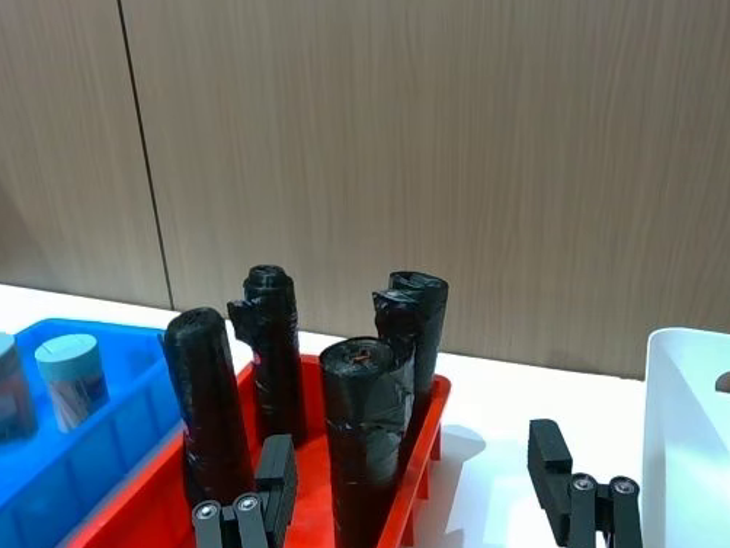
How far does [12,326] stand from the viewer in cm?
76.2

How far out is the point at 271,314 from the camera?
455 millimetres

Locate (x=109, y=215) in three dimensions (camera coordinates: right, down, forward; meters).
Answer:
(-0.330, -0.076, 0.759)

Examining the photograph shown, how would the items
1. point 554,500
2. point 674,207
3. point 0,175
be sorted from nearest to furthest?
point 554,500, point 674,207, point 0,175

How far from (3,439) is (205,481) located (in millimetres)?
160

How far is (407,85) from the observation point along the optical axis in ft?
1.846

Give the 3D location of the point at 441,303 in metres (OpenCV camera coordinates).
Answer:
(0.057, 0.022, 0.425)

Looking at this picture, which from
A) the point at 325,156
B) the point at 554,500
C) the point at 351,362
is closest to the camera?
the point at 554,500

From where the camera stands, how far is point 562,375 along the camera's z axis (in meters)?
0.607

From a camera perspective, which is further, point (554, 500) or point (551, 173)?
point (551, 173)

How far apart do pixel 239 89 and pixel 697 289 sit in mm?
517

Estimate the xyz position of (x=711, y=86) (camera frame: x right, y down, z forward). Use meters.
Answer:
(0.298, -0.161, 0.469)

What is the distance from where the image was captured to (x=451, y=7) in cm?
52.2

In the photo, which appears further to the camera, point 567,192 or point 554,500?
point 567,192

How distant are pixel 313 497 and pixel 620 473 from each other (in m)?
0.255

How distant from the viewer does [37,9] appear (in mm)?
678

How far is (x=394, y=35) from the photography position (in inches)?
21.66

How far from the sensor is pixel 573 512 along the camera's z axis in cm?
13.5

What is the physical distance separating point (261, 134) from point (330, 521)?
0.409m

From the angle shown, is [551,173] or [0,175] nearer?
[551,173]

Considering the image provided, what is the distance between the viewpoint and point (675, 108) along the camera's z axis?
0.485 metres

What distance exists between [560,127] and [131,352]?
0.470 m

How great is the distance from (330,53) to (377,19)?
5.9 centimetres
